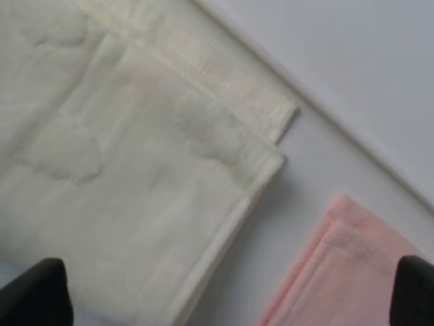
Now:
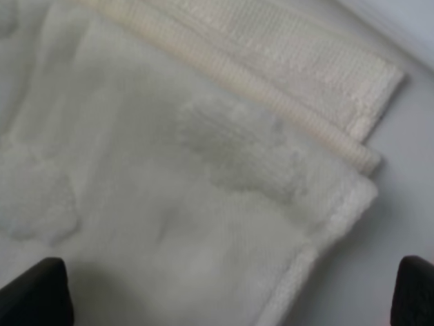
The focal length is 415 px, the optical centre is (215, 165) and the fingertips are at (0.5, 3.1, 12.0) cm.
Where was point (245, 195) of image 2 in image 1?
[209, 161]
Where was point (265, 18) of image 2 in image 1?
[223, 65]
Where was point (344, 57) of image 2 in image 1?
[265, 92]
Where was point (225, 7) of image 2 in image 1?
[201, 56]
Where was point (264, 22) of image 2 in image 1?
[222, 67]
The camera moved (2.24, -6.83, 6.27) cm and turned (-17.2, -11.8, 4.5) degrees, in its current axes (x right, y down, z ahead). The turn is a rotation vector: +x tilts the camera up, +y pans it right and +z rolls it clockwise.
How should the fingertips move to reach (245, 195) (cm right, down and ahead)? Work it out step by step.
Match in image 1: (209, 161)
Lens distortion: small
With the camera's turn undone = (209, 161) rotated by (17.2, 11.8, -4.5) degrees = (292, 27)
Shift in y = 27 - 195 = -168 px
Pixels from centre = 27 - 165 = -138 px
Depth = (focal length * move down - pixels from centre * move ahead) / shift = (415 * (-6.83) - (-138) * 6.27) / (-168) = (-2834.45 - (-865.26)) / (-168) = -1969.19 / (-168) = 11.7 cm
Right of the camera = (x - centre x) * depth / focal length = (245 - 215) * 11.7 / 415 = 0.8 cm
Down from the camera = (y - centre y) * depth / focal length = (195 - 165) * 11.7 / 415 = 0.8 cm
From the fingertips = (right, down, depth) - fingertips = (0.8, 0.8, 11.7) - (0.5, 3.1, 12.0) = (0.3, -2.3, -0.3) cm
Between the fingers? no
